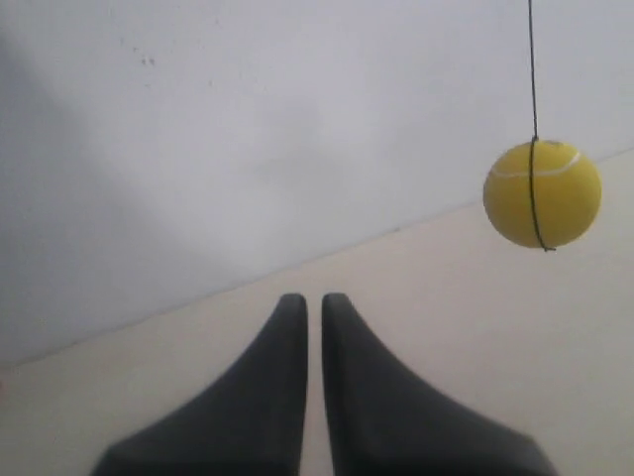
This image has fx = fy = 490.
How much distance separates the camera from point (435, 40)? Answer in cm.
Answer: Depth: 68.6 cm.
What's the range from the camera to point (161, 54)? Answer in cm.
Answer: 59.3 cm or so.
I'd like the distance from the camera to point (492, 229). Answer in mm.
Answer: 714 mm.
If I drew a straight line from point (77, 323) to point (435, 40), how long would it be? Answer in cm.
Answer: They're about 63.0 cm apart.
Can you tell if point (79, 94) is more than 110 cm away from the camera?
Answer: nope
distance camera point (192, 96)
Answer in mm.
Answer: Looks like 620 mm.
